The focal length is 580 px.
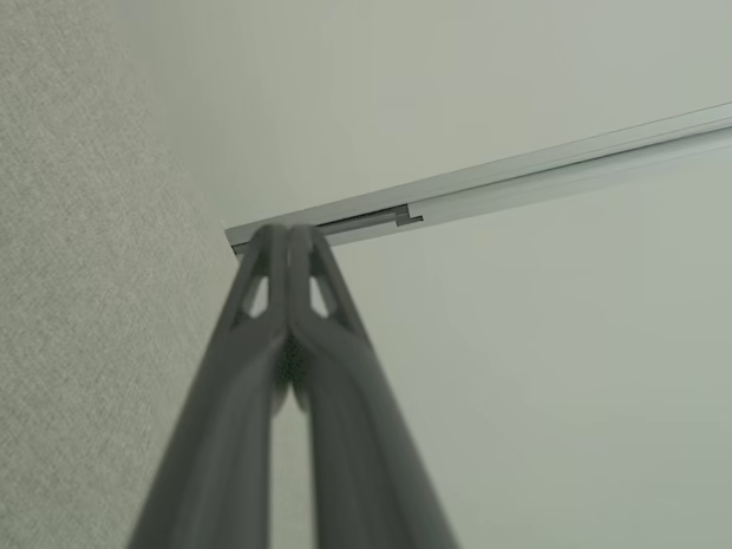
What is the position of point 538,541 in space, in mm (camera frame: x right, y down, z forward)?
(299, 464, 1115)

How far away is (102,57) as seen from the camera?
1.005ft

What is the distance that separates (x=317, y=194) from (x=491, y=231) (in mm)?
235

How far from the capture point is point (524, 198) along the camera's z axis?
0.761 m

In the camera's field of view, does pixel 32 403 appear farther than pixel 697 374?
No

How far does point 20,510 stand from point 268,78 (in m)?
0.567

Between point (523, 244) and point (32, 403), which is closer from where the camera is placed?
point (32, 403)

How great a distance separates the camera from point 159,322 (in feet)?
0.993

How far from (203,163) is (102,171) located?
454mm

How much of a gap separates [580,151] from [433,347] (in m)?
0.346

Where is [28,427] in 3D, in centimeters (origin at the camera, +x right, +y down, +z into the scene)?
(-12.0, 5.5, 20.2)

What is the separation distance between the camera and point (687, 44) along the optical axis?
0.654 meters

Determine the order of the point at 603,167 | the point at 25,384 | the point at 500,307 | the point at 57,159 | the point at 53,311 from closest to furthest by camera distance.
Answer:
the point at 25,384 → the point at 53,311 → the point at 57,159 → the point at 603,167 → the point at 500,307

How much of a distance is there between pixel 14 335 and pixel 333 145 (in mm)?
552

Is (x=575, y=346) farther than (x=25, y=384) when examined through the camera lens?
Yes

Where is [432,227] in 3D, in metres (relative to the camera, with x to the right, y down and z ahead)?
(0.087, -0.065, 0.783)

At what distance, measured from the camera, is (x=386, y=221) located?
786 millimetres

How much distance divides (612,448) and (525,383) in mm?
195

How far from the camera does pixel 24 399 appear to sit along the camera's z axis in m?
0.202

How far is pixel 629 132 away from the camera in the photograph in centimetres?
70.7

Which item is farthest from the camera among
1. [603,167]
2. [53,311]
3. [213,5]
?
[603,167]

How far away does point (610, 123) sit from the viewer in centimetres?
70.6

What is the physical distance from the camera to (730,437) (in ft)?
3.180
